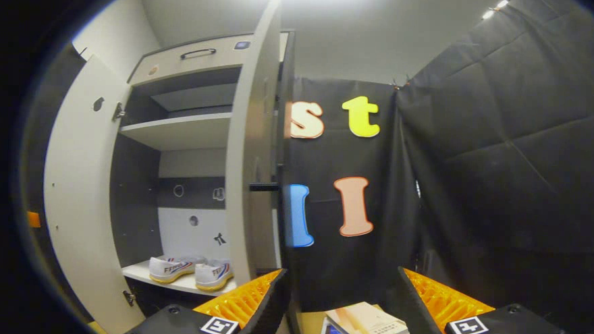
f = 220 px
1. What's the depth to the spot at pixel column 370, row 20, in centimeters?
about 110.5 centimeters
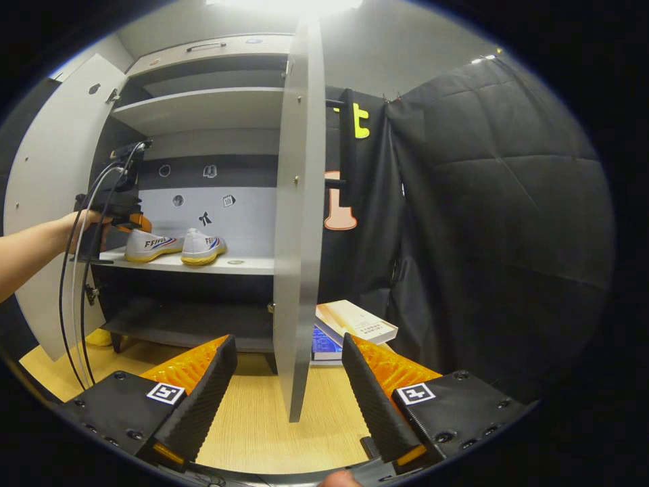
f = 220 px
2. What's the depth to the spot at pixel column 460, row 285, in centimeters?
about 70.6 centimeters
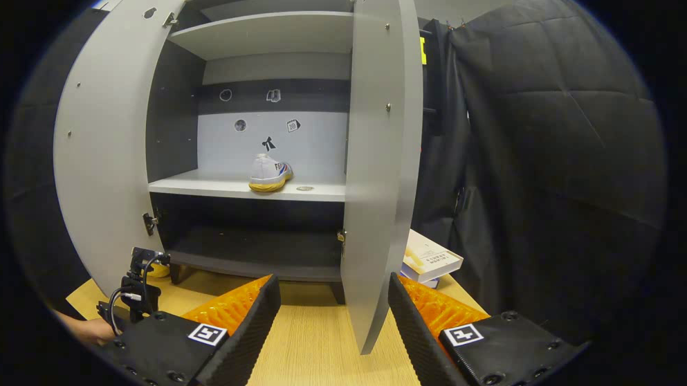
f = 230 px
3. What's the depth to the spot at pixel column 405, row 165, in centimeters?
about 15.3 centimeters
